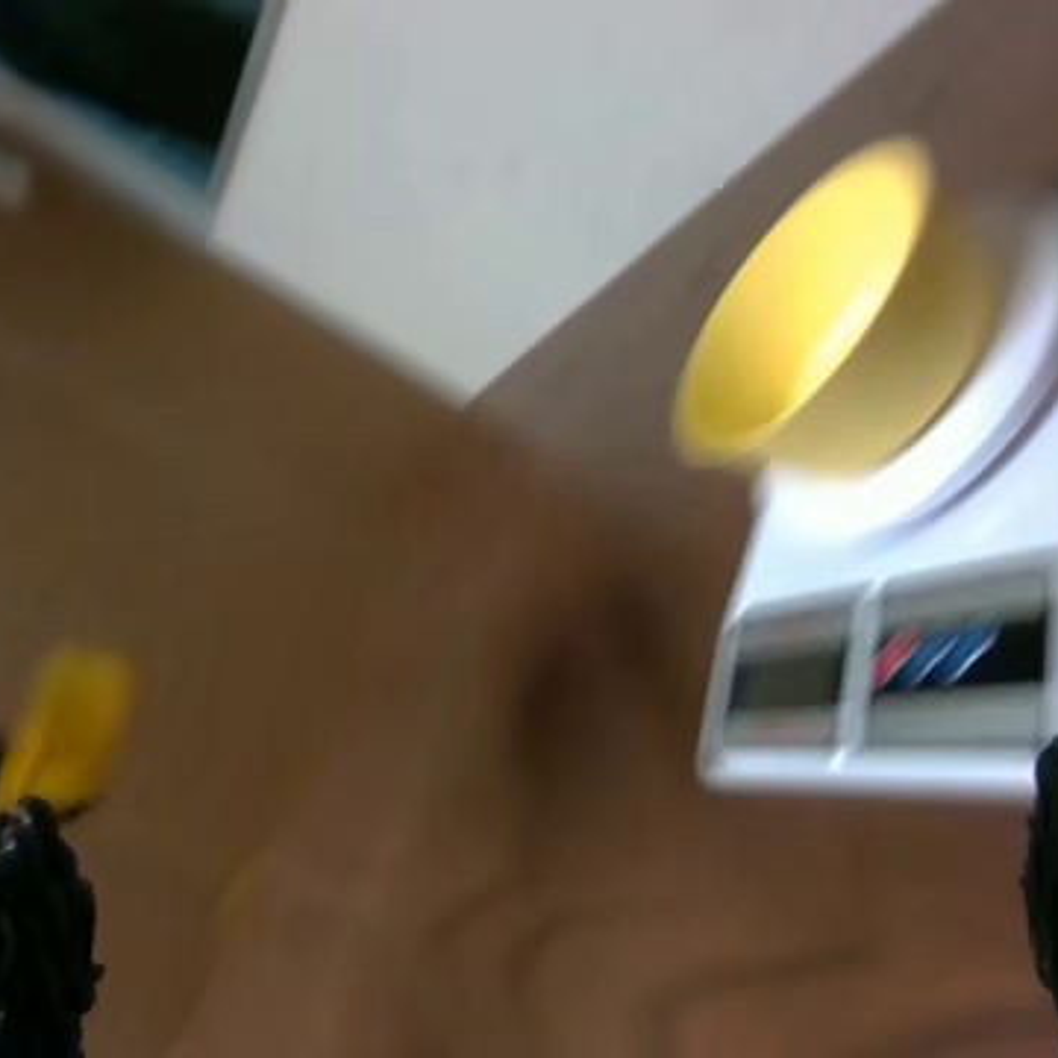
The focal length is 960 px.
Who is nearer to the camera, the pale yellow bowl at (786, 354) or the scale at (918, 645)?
The scale

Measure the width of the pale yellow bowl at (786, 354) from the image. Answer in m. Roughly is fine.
0.10 m

